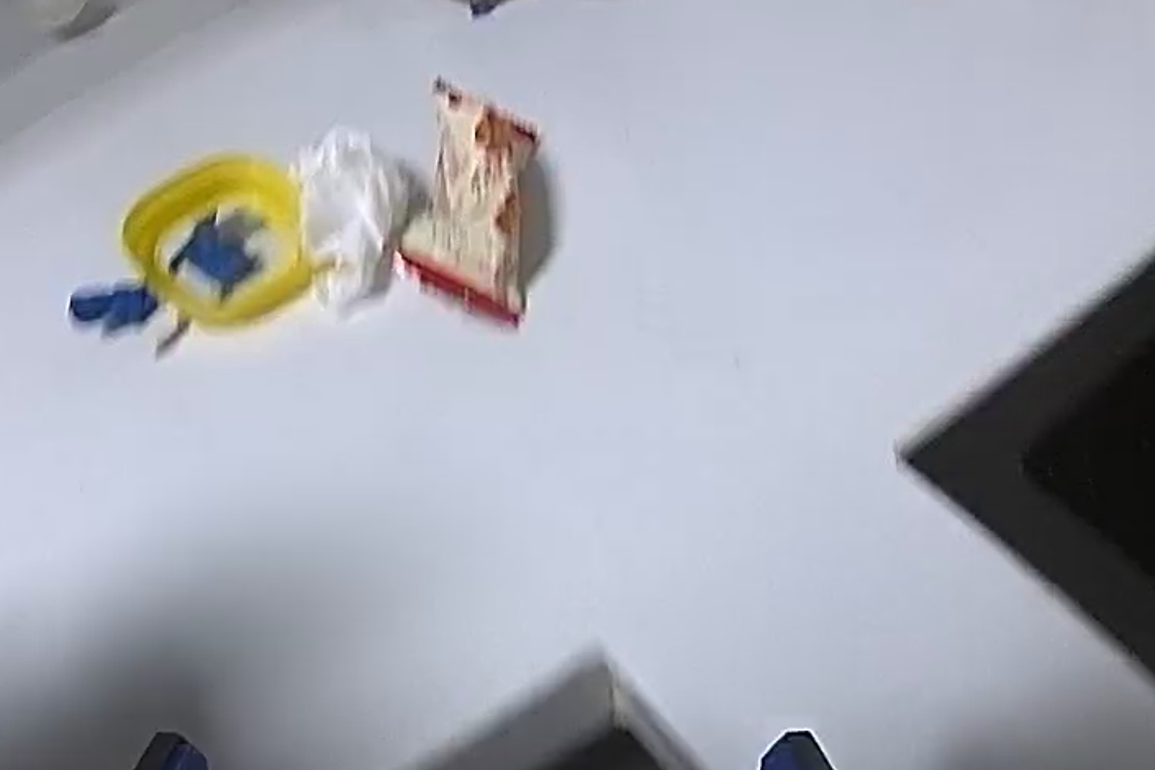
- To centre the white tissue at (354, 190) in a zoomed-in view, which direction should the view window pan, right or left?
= left
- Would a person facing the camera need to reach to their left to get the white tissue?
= no
